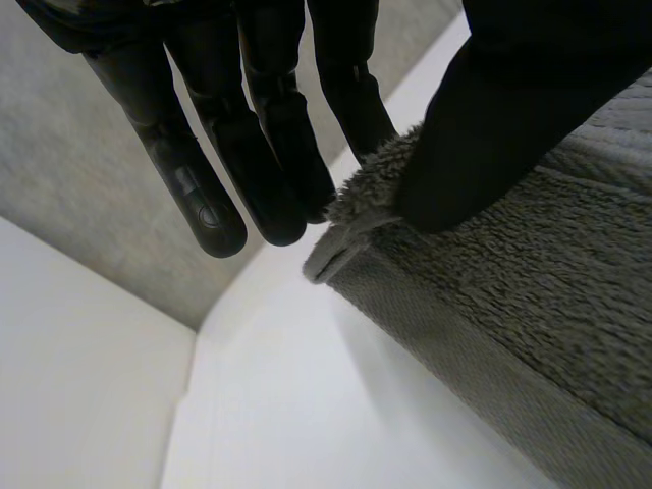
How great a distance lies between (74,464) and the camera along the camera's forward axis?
30.3cm

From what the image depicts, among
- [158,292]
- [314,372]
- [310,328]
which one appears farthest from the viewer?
[158,292]

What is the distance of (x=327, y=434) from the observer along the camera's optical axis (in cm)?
19.8

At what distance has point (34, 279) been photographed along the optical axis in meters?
0.434

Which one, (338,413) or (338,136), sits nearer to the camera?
(338,413)

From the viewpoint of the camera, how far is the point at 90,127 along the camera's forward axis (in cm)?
47.9

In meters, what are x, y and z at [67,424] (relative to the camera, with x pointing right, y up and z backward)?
(-0.213, -0.145, -0.326)

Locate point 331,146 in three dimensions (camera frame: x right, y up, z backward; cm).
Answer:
(0.6, 13.8, -54.3)

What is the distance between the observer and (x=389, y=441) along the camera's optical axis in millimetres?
164

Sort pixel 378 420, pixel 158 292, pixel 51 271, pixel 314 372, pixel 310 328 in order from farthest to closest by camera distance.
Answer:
pixel 158 292 → pixel 51 271 → pixel 310 328 → pixel 314 372 → pixel 378 420

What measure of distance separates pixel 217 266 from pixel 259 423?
0.338 meters

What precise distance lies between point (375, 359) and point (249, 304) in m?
0.272

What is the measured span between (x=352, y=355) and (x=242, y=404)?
4.79 inches

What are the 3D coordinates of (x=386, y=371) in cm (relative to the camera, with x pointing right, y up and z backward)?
(2.9, -5.9, -19.2)

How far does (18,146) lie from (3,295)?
0.633ft

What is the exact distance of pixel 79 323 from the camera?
0.431 metres

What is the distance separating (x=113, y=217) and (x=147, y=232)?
4.5 centimetres

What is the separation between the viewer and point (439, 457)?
0.141m

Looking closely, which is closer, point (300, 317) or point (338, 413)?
point (338, 413)

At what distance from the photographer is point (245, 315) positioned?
0.434 meters

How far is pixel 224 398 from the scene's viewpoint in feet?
1.102

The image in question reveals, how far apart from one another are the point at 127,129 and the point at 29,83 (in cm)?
11.1
